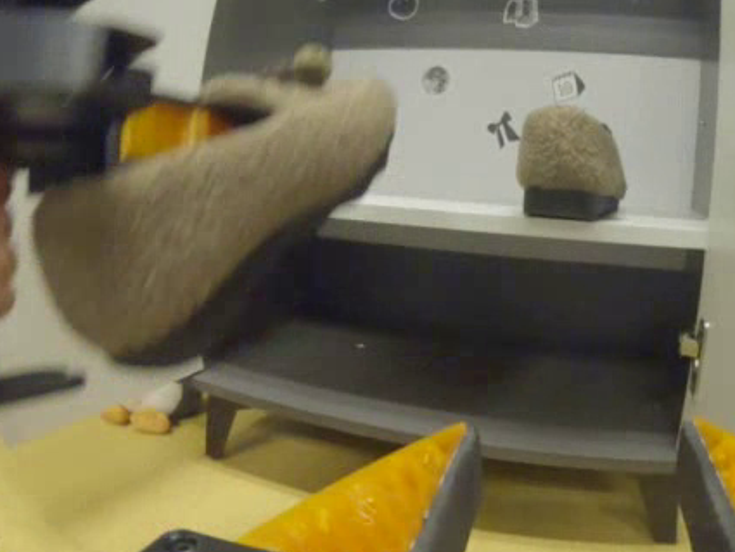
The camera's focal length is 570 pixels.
### the camera and the spot at pixel x=384, y=481 more than 30 centimeters apart?
A. Yes B. No
B

### Need depth of the spot at pixel x=583, y=423 from the camera.
A. 60 centimeters B. 42 centimeters
B

### How much distance separates the camera from the spot at pixel x=396, y=64?
A. 47 centimeters B. 69 centimeters C. 151 centimeters D. 102 centimeters
B

### What is the distance between the camera and the spot at pixel x=642, y=265?
A. 57 centimeters B. 234 centimeters C. 28 centimeters D. 115 centimeters
A

### whether the spot at pixel x=466, y=333 is farther from the viewer than the spot at pixel x=673, y=443
A. No B. Yes
B

### Estimate depth: the spot at pixel x=313, y=528.
A. 7 centimeters B. 11 centimeters
B

### Tell me the distance between the spot at pixel x=313, y=528 and the spot at pixel x=583, y=423.
A. 18 centimeters B. 77 centimeters C. 37 centimeters D. 9 centimeters
C

### How far apart, point to point, are the spot at pixel x=642, y=265 and the spot at pixel x=466, y=333?
A. 14 centimeters B. 9 centimeters C. 23 centimeters
C

